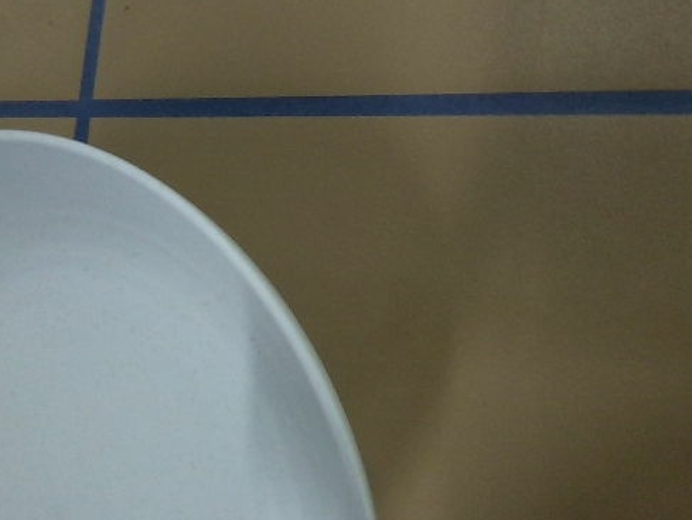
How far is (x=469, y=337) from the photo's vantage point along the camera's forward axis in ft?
0.945

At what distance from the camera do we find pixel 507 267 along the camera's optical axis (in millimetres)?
285

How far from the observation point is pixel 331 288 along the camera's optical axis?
309 millimetres

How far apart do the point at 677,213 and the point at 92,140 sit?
294mm

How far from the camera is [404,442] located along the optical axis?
29.4cm

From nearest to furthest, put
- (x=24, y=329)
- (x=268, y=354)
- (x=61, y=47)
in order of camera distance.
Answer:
(x=268, y=354) → (x=24, y=329) → (x=61, y=47)

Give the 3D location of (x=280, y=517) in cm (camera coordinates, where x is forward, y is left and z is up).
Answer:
(17.1, 1.7, -6.7)

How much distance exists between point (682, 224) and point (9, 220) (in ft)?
0.801

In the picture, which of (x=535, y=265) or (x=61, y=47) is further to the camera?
(x=61, y=47)

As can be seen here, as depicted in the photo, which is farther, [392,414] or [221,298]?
[392,414]

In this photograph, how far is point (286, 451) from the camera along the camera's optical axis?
6.70 inches

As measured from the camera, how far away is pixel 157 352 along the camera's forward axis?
0.178 m

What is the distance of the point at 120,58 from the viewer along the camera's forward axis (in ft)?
1.177

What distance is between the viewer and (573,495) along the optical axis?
0.889ft

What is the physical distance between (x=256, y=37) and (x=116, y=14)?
92mm

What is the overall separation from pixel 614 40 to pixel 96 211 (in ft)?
0.731

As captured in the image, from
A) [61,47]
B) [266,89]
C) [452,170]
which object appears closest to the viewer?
[452,170]

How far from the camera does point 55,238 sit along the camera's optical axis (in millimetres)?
180

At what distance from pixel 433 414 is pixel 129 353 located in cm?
15.4

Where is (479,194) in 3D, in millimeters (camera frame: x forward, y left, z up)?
(291, -59, 29)

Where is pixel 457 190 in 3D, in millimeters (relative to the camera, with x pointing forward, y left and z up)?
(294, -50, 31)

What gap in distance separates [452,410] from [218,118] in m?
0.185
